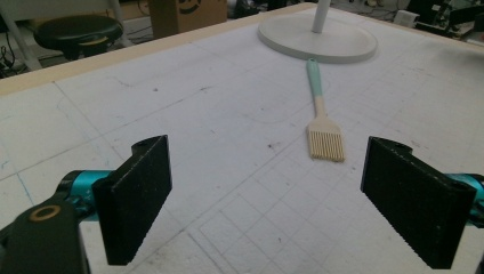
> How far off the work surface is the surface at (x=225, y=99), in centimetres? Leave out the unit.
0.0
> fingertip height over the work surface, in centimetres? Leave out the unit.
7.5
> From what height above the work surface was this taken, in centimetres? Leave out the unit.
15.6
